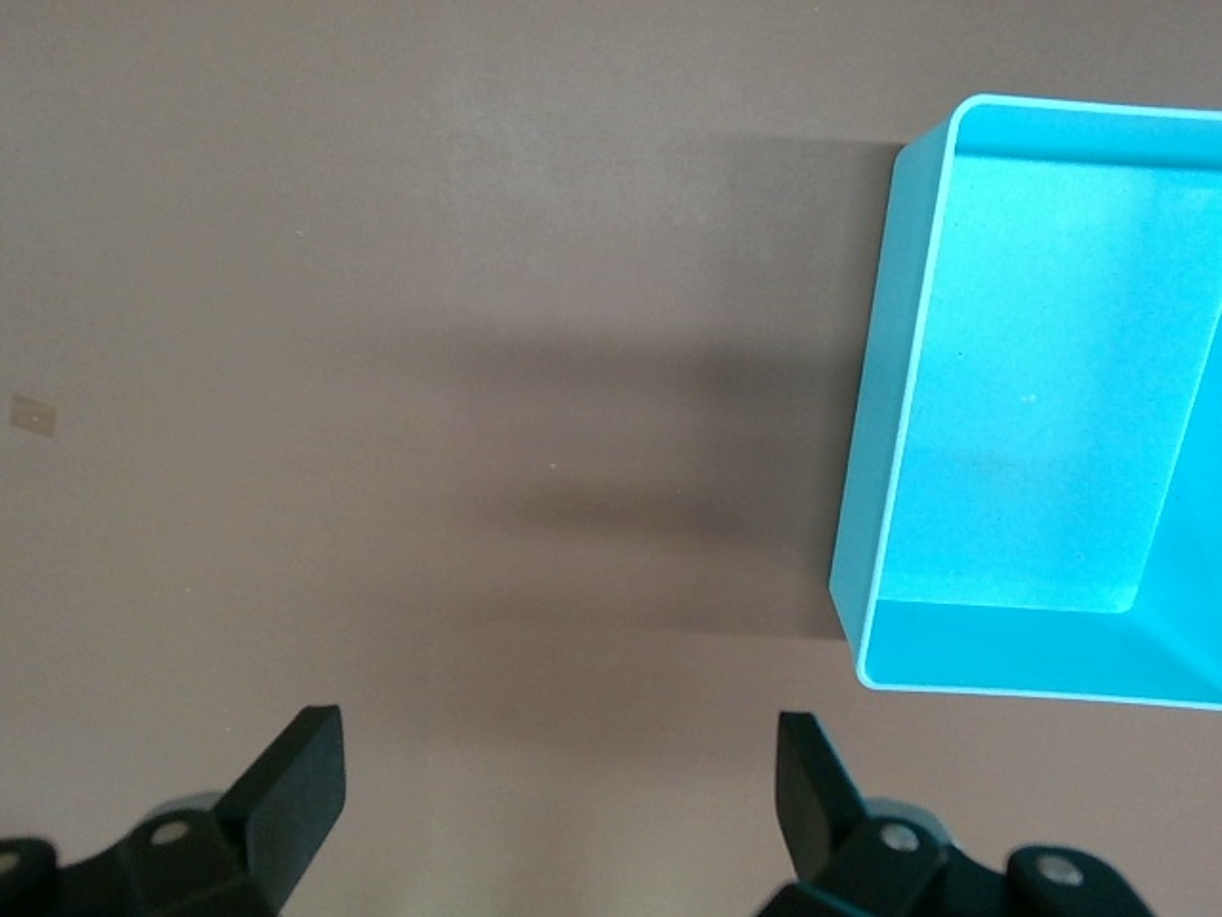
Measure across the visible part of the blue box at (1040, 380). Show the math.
Actual size ≈ 32.4 cm
Edge pixels: (1023, 692), (1056, 103)
Size in pixels = √((1056 − 1023)² + (692 − 103)²) = 590 px
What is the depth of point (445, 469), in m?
0.503
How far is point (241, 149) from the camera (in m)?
0.449
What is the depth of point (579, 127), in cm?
44.5
